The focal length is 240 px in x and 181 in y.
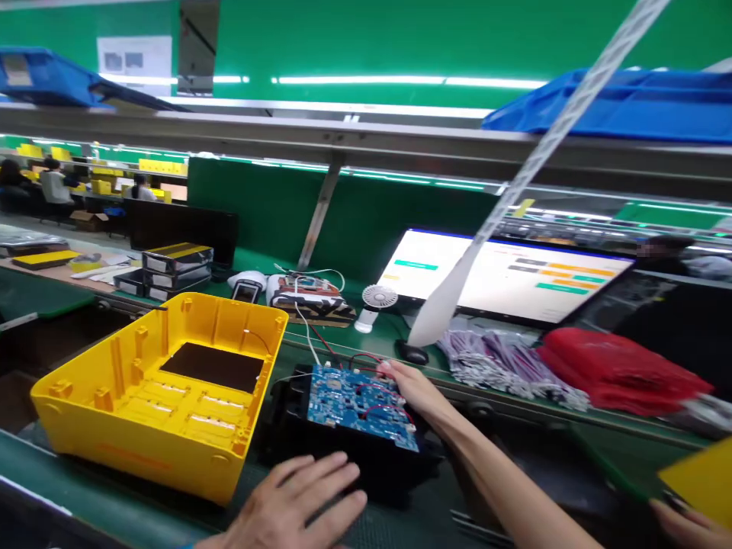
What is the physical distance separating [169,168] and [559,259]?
4.76 meters

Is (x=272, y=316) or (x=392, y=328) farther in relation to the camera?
(x=392, y=328)

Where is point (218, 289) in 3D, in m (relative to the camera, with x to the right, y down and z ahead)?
(-0.572, 0.082, 0.850)

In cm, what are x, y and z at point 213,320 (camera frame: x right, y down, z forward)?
(-32.2, 14.0, 45.8)

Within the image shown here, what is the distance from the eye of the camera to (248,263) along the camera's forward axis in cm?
100.9

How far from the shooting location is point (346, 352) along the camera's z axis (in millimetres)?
673

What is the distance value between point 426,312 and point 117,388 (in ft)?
1.79

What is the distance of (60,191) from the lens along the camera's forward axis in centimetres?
197.4

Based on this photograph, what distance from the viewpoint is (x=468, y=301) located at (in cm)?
94.8

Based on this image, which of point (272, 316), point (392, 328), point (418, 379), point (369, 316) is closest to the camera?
point (418, 379)

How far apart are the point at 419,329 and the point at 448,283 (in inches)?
5.06

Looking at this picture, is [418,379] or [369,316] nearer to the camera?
[418,379]

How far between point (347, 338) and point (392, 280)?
288 millimetres

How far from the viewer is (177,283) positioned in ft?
1.82

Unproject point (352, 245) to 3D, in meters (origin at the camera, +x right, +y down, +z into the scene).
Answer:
(-0.062, -0.169, 1.140)

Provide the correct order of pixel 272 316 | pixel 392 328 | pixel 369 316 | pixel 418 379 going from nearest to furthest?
pixel 418 379 < pixel 272 316 < pixel 369 316 < pixel 392 328

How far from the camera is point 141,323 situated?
29.0 cm

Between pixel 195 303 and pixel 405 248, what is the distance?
0.63m

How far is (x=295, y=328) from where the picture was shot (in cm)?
67.8

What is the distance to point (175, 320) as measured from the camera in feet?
1.42

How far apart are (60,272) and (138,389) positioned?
0.69m

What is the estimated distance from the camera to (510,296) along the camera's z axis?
0.95 meters

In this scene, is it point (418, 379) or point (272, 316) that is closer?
point (418, 379)
